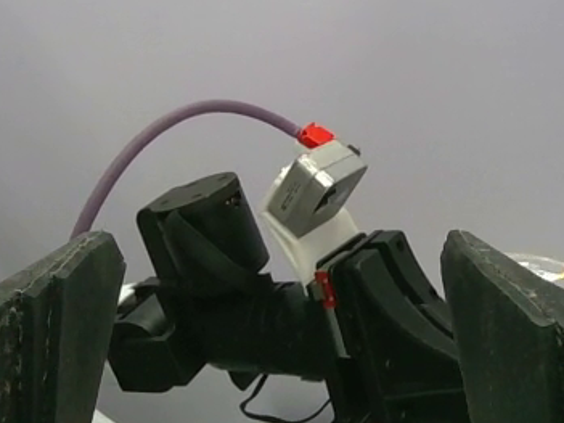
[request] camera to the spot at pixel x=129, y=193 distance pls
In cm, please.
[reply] Around 73.8 centimetres
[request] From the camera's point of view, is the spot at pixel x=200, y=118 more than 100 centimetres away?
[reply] No
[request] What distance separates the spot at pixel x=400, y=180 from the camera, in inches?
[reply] Around 30.1 inches
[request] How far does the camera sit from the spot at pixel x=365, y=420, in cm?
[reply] Around 33.8 centimetres
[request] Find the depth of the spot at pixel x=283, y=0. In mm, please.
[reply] Around 684 millimetres
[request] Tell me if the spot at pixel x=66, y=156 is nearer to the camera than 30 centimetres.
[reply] No
